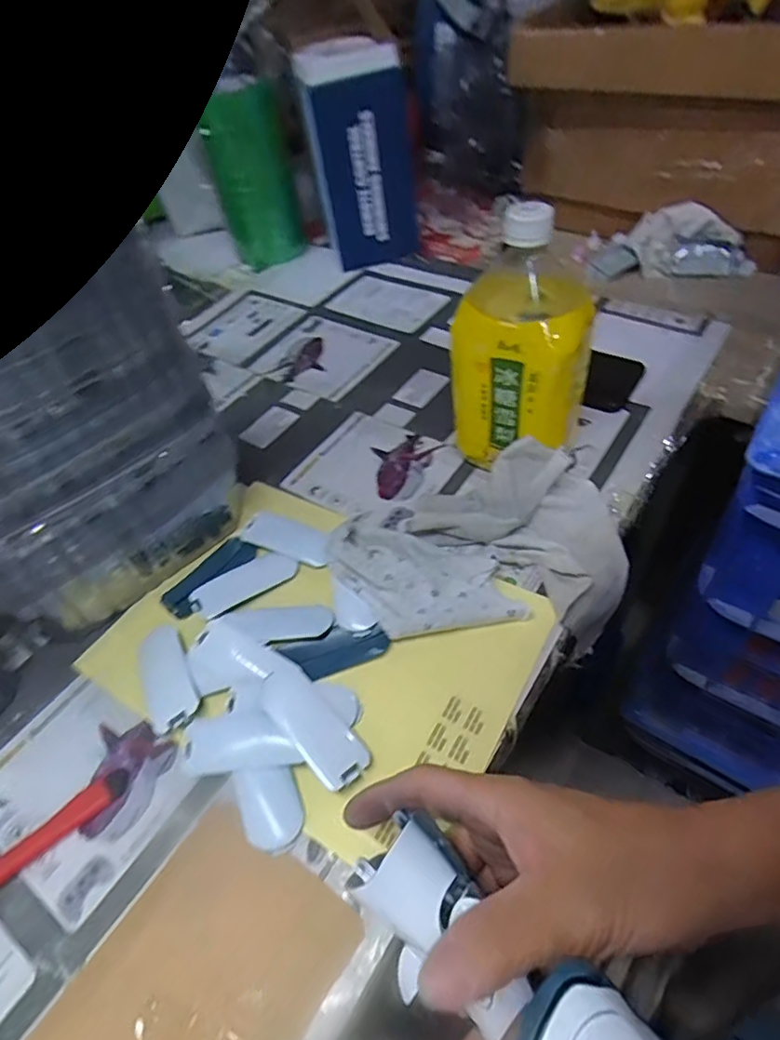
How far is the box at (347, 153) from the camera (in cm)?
69.2
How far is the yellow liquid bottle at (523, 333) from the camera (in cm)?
43.7
